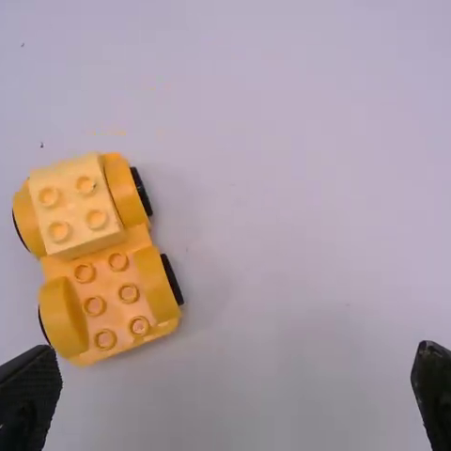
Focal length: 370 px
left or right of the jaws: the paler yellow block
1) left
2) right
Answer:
1
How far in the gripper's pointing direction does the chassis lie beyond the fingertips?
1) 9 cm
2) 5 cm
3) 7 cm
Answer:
3
